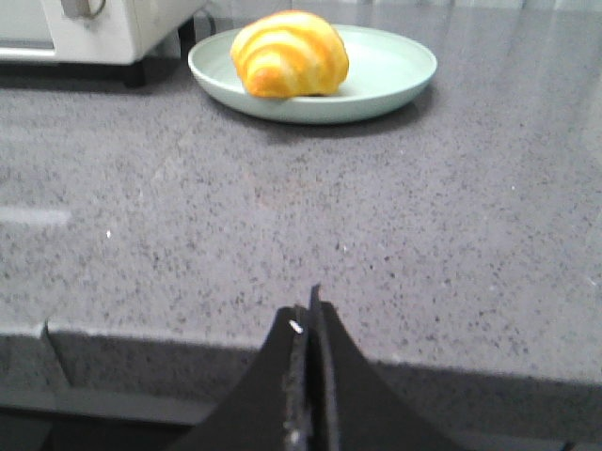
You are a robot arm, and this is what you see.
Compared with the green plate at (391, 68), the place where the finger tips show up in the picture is lower.
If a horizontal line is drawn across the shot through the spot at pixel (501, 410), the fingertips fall above it.
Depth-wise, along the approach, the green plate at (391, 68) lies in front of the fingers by 0.327 meters.
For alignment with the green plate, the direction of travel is right.
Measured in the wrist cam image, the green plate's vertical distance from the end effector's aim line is 0.048 meters up.
